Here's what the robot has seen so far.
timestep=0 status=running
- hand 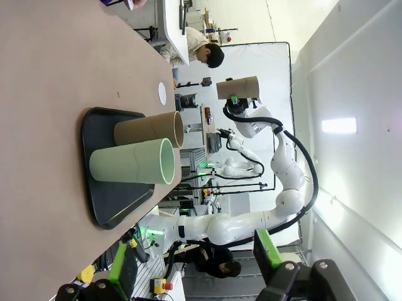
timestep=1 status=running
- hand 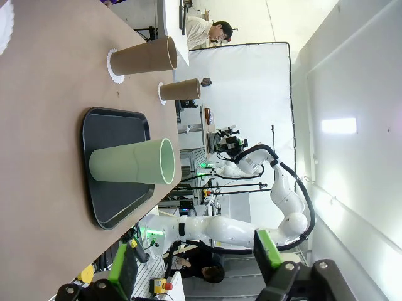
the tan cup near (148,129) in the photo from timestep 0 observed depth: 0.5 m
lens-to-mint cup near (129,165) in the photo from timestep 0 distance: 0.4 m
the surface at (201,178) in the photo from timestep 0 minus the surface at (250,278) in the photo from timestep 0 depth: -0.8 m
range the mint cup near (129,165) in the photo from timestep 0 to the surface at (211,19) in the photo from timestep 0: 3.8 m
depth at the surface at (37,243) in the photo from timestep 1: 0.3 m
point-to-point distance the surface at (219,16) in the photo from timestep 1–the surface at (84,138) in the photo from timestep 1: 4.3 m
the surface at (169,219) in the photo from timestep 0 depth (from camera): 1.0 m
